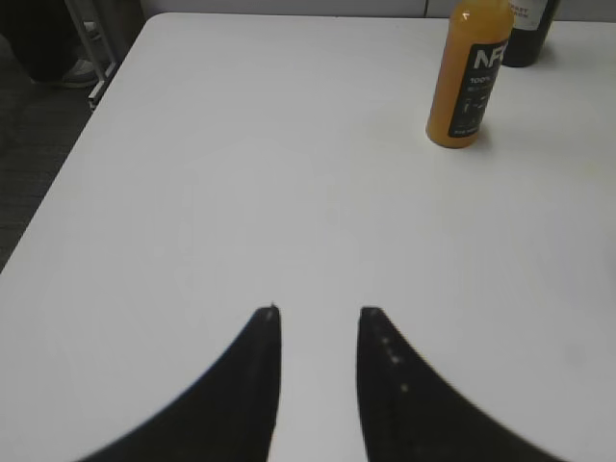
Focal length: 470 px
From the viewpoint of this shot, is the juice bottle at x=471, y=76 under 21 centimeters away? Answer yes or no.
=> No.
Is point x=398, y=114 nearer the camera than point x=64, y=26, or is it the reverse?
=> Point x=398, y=114 is closer to the camera.
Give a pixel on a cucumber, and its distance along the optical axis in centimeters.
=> I can't spot any cucumber.
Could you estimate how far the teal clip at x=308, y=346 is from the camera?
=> I can't tell, because I don't see any teal clip.
